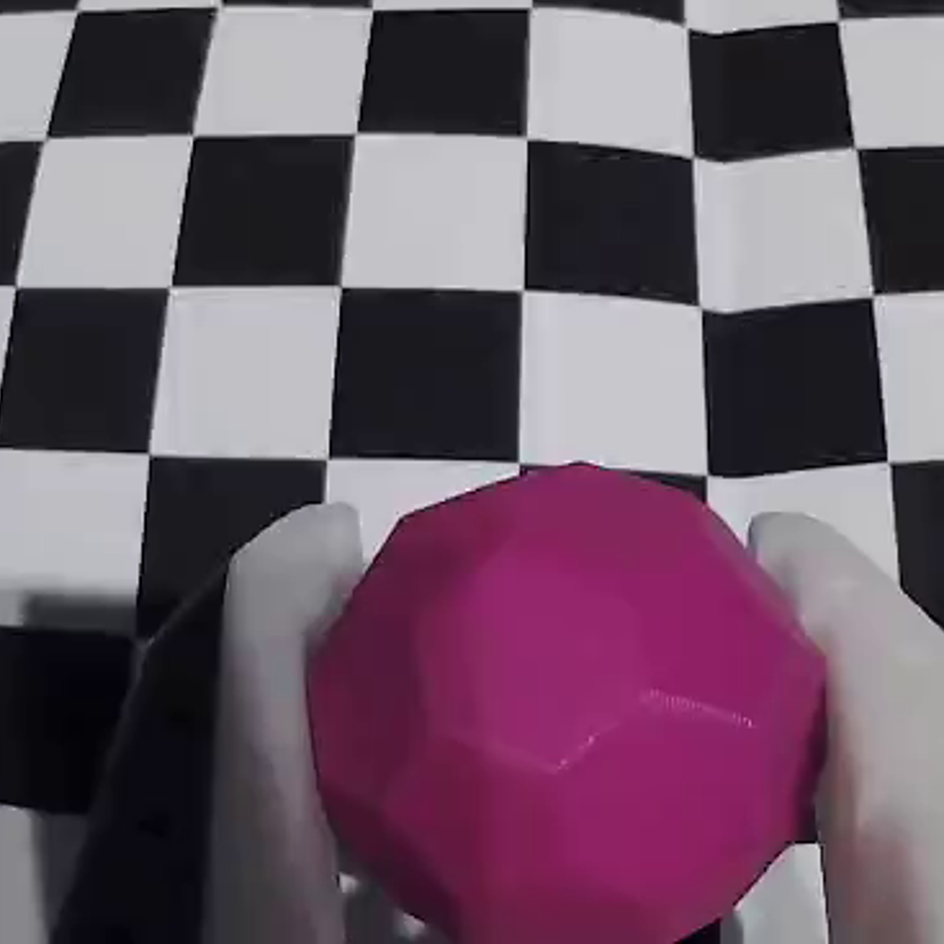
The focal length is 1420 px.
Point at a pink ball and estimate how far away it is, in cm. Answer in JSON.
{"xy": [572, 688], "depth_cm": 8.3}
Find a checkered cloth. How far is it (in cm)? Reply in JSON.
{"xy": [240, 114], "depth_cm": 16.4}
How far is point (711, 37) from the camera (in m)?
0.18
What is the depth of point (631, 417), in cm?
15.0
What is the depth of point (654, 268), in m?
0.16
